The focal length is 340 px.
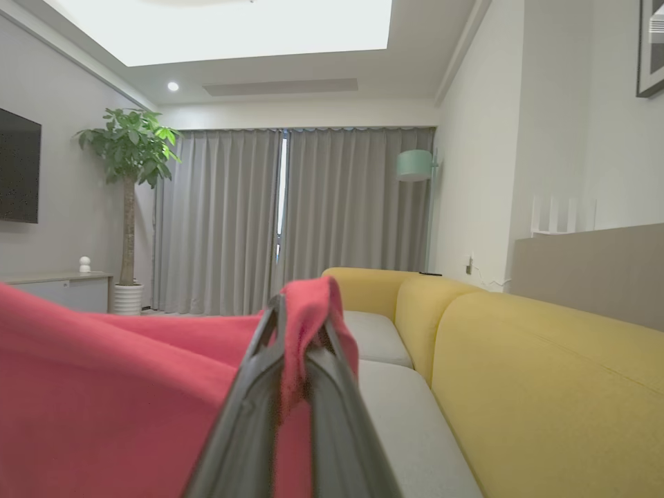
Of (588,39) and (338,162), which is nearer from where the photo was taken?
(588,39)

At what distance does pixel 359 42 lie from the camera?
2678 millimetres

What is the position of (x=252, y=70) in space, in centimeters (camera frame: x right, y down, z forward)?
(-70.9, -157.1, 305.3)

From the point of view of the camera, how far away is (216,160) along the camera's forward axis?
12.062 feet

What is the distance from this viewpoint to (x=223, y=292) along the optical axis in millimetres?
3591

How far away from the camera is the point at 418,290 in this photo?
1.877 meters

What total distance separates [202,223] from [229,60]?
5.293ft

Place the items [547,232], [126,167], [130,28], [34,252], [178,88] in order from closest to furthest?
[547,232], [34,252], [130,28], [126,167], [178,88]

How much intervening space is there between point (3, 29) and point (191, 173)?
188.9 centimetres

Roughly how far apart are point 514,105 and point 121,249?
130.00 inches

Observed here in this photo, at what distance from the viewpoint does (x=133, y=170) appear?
9.826 feet

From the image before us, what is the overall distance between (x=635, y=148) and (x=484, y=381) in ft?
3.382

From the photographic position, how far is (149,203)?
3631mm

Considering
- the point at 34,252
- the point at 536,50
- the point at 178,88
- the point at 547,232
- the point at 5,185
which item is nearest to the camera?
the point at 547,232

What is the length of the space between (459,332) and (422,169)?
2.081 metres

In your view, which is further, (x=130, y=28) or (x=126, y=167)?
(x=126, y=167)

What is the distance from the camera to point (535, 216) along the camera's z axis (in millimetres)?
1467

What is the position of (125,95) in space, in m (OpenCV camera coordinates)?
(-2.019, -1.518, 3.209)

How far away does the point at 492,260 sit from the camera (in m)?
1.695

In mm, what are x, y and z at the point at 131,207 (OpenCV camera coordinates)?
(-1856, -396, 2996)

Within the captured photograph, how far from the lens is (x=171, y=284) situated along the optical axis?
143.05 inches

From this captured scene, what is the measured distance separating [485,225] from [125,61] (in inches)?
123.41

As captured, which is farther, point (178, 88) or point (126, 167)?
point (178, 88)
